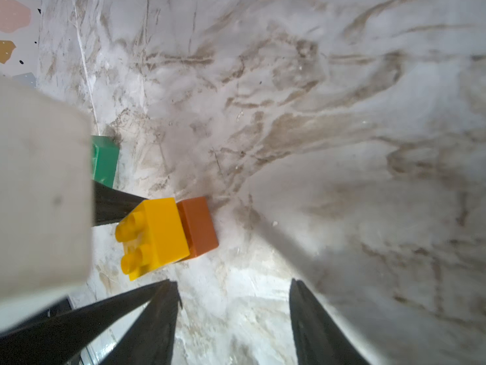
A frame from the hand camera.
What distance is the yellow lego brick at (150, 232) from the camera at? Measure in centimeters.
Approximately 10.9 centimeters.
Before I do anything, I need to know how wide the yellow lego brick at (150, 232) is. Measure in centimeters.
Approximately 3.4 centimeters.
